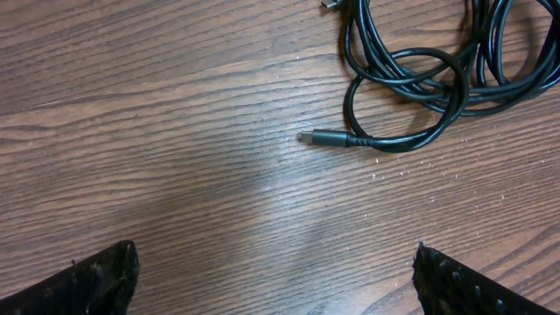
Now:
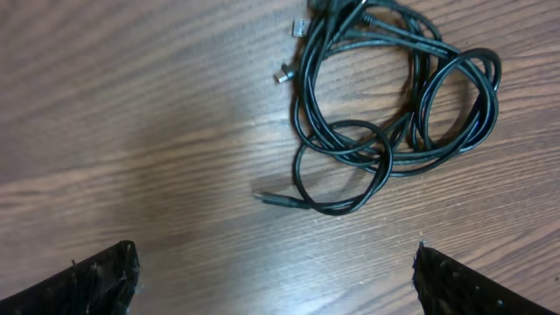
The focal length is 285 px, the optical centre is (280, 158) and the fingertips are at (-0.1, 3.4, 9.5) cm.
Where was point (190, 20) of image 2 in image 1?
out of view
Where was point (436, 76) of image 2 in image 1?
out of view
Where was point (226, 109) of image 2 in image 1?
[267, 40]
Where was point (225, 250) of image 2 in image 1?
[264, 210]
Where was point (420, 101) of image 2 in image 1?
[488, 28]
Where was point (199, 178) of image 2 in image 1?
[235, 116]
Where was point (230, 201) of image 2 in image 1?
[271, 146]
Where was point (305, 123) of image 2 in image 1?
[356, 58]
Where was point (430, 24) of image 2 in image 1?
out of view
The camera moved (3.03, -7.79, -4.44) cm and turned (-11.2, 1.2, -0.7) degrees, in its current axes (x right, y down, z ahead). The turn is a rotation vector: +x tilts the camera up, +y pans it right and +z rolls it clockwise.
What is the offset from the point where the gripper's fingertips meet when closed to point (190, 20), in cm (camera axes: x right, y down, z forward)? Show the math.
In image 1: out of view, so can't triangulate
Depth ≈ 20.3 cm
Right of the camera = (x − centre x) × depth ÷ focal length = (190 − 280) × 20.3 ÷ 285 = -6.4 cm
Down from the camera = (y − centre y) × depth ÷ focal length = (20 − 158) × 20.3 ÷ 285 = -9.8 cm
From the fingertips = (right, down, depth) − fingertips = (-6.4, -9.8, 20.3) − (-0.1, 3.4, 9.5) = (-6.3, -13.2, 10.8) cm
Is that point where the fingertips would close? no
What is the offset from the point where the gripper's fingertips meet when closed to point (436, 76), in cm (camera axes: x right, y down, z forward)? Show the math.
In image 1: out of view, so can't triangulate
Depth ≈ 19.8 cm
Right of the camera = (x − centre x) × depth ÷ focal length = (436 − 280) × 19.8 ÷ 285 = 10.8 cm
Down from the camera = (y − centre y) × depth ÷ focal length = (76 − 158) × 19.8 ÷ 285 = -5.7 cm
From the fingertips = (right, down, depth) − fingertips = (10.8, -5.7, 19.8) − (-0.1, 3.4, 9.5) = (10.9, -9.1, 10.3) cm
Is that point where the fingertips would close? no
